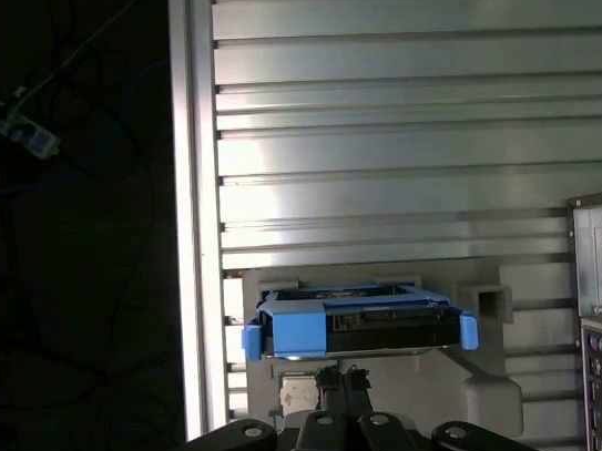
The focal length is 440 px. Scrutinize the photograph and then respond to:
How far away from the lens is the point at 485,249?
0.371 metres

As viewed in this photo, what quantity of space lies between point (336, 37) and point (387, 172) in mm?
125

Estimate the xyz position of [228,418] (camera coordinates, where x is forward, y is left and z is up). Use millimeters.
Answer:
(366, 61, -162)

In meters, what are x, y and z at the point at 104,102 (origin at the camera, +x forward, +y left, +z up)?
(1.180, 0.525, 0.329)

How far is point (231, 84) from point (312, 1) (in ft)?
0.329

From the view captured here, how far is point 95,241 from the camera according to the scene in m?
1.160

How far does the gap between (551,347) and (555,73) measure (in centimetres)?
23.7

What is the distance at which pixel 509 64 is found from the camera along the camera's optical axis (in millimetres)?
377

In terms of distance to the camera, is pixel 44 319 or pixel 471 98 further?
pixel 44 319

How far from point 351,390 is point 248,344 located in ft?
0.249

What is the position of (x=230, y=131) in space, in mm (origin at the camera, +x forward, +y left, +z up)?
(377, 61, 80)

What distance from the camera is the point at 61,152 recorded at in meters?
1.166

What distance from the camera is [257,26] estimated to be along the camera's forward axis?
378 mm

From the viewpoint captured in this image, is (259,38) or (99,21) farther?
(99,21)

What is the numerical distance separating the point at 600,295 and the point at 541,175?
4.29 inches

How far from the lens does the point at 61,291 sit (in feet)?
3.774

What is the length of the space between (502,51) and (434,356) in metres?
0.266

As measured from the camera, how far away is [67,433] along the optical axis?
3.758 feet

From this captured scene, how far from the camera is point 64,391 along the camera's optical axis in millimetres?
1146

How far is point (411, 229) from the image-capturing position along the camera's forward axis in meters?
0.372

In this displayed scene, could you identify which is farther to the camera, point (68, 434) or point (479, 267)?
point (68, 434)
